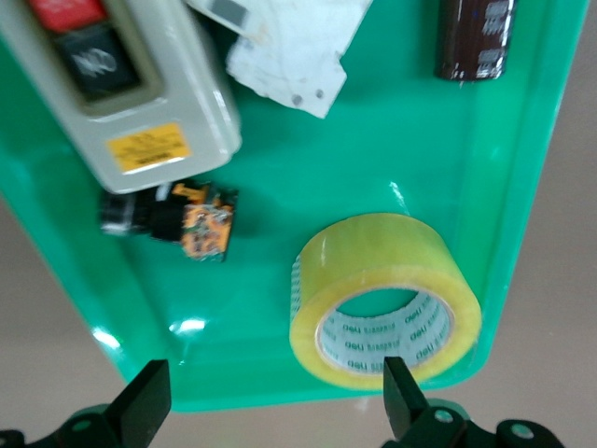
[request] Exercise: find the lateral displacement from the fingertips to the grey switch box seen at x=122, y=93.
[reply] 5.3 cm to the left.
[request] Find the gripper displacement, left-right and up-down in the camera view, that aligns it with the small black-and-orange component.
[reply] 5.1 cm to the left, 6.4 cm up.
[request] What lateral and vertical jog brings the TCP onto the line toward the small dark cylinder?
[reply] 7.9 cm to the right, 13.8 cm up.
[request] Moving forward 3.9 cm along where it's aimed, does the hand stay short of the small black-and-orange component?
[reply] Nope.
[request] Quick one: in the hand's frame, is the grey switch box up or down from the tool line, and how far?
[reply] 11.3 cm up.
